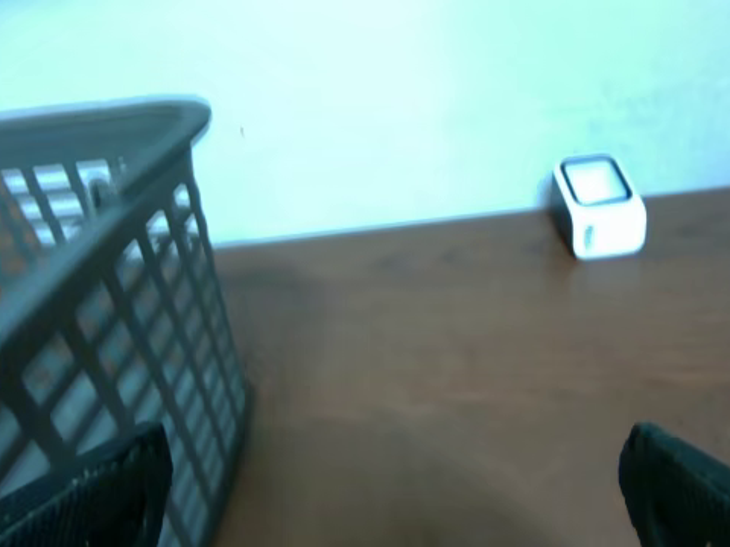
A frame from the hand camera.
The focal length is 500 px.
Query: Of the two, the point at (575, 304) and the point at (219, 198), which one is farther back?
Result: point at (219, 198)
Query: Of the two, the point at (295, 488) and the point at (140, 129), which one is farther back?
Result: point at (295, 488)
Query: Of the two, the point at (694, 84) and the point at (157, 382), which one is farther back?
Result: point at (694, 84)
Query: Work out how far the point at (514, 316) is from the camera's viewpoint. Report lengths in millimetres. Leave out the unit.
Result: 528
